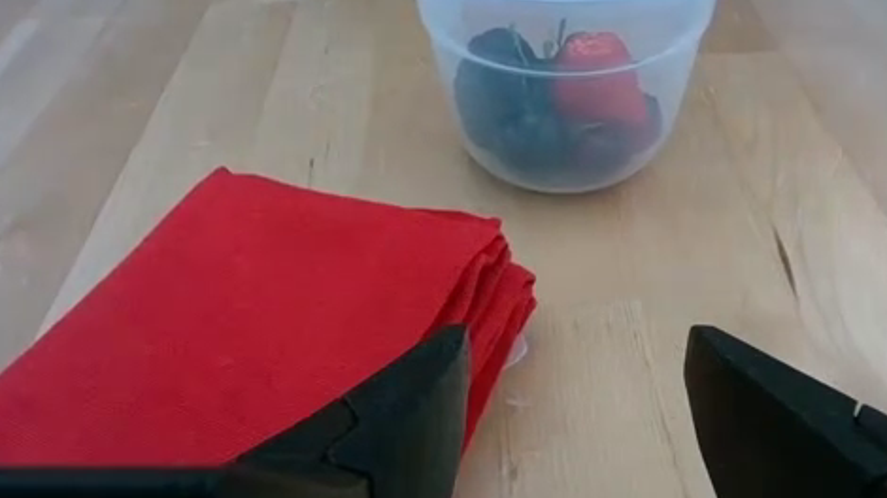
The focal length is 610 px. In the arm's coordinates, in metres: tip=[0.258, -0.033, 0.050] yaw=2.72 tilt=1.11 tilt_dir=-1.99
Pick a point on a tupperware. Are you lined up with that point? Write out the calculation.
Tupperware: at (567, 44)
Where the gripper would land if lowered vertically: (569, 493)
Gap right in the image ≈ 0.002 m
Gap up in the image ≈ 0.094 m
Image right, in the arm's axes = (cos(yaw), sin(yaw)) = (cos(2.72), sin(2.72)) = (-0.912, 0.409)
Image up, in the arm's axes = (-sin(yaw), cos(yaw)) = (-0.409, -0.912)
Move = gap right × image right + gap up × image up = 0.002 × (-0.912, 0.409) + 0.094 × (-0.409, -0.912) = (-0.040, -0.085) m
Target = tip + move = (0.258, -0.033) + (-0.040, -0.085) = (0.218, -0.118) m
Length of the move = √((-0.040)² + (-0.085)²) = 0.094 m
Lined up (within 0.02 m)? 0.094 ≥ 0.02, so no
